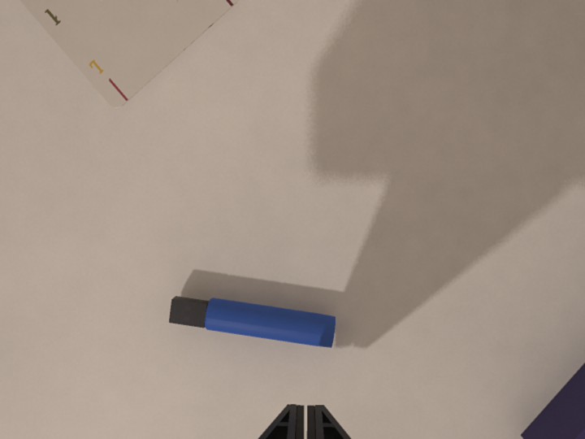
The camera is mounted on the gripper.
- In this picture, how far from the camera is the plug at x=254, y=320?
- 16.1 centimeters
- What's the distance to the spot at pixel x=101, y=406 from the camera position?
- 17.6 centimeters
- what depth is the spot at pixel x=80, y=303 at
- 17.3 centimeters
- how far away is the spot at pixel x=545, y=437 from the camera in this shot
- 16.0 centimeters
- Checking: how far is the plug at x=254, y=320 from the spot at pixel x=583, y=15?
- 14.4 centimeters
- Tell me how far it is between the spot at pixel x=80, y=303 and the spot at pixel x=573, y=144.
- 17.4 centimeters
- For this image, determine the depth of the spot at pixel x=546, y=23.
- 16.1 centimeters
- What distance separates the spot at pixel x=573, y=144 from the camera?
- 16.3 centimeters
